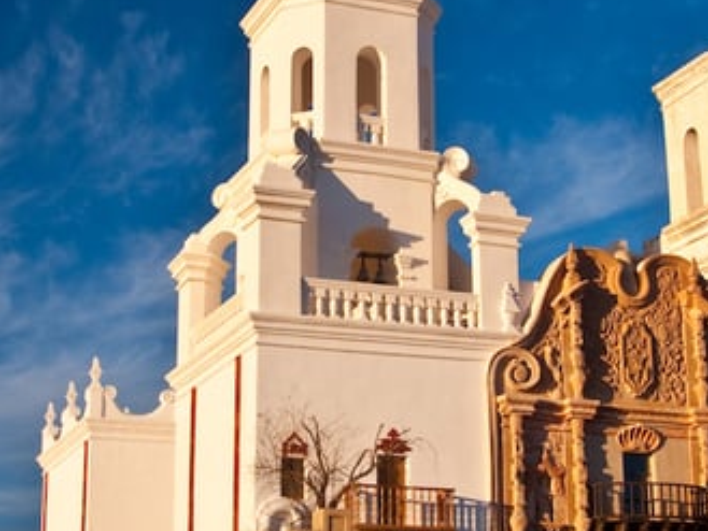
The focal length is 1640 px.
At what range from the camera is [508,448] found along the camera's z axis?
2907 cm

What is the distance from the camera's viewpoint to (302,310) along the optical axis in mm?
28604

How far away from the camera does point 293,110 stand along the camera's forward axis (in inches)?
1320

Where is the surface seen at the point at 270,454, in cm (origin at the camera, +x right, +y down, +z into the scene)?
(-141, 319, 2758)

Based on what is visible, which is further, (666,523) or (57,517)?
(57,517)

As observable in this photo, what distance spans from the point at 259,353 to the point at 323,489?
2.58 m

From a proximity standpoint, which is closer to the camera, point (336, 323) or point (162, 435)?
point (336, 323)

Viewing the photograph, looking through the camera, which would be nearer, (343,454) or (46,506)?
(343,454)

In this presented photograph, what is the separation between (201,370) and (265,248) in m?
3.90

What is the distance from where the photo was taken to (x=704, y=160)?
118 ft

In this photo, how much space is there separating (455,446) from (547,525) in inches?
86.1

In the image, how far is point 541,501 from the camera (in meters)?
29.3

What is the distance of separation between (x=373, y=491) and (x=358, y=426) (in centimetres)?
121

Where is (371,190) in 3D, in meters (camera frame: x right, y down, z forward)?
(0.34, -1.49, 32.32)

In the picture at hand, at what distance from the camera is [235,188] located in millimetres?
32234

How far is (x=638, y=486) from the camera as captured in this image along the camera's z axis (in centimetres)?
3002

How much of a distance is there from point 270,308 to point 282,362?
962mm

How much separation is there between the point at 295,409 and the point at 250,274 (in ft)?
8.35

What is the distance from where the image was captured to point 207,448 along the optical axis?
30.3m

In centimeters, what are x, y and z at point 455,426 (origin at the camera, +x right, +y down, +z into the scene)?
(179, 286, 2901)

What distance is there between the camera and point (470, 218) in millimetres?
30516
